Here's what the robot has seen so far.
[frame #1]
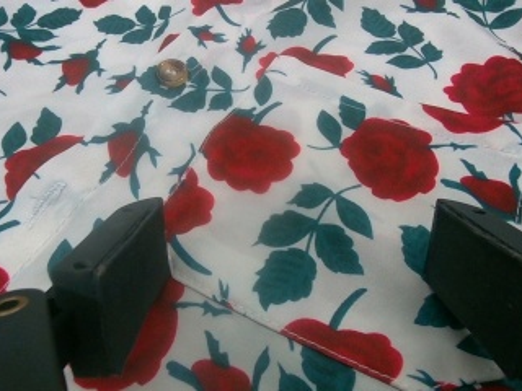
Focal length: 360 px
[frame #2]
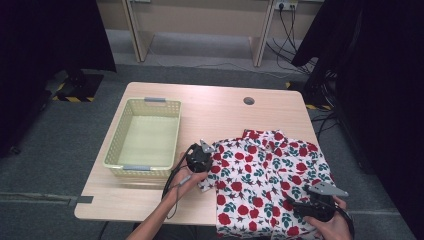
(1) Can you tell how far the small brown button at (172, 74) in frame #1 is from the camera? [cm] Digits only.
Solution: 14.4
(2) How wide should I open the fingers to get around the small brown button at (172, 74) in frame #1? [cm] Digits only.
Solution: 1.2
